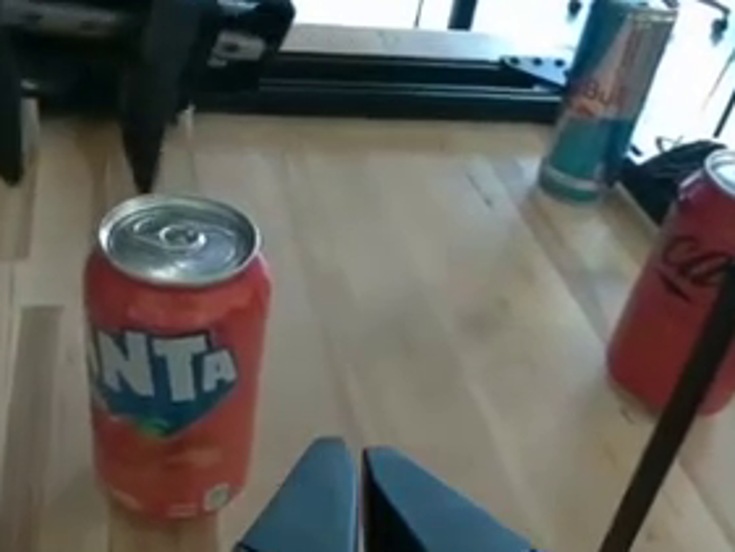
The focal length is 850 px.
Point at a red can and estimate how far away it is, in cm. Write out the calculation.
Pixel: (179, 286)
Endpoints: (87, 358), (260, 358)
Apparent size = 260 − 87 = 173 px
Actual size ≈ 5.8 cm
Distance from the camera = focal length × actual size ÷ apparent size = 850 × 5.8 ÷ 173 = 28.5 cm
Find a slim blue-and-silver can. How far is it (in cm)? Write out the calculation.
Pixel: (631, 17)
Endpoints: (568, 81), (643, 105)
Apparent size = √((643 − 568)² + (105 − 81)²) = 79 px
Actual size ≈ 4.9 cm
Distance from the camera = focal length × actual size ÷ apparent size = 850 × 4.9 ÷ 79 = 52.7 cm
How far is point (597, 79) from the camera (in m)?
0.535
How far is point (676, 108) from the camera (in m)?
2.906
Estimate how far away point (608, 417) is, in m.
0.425
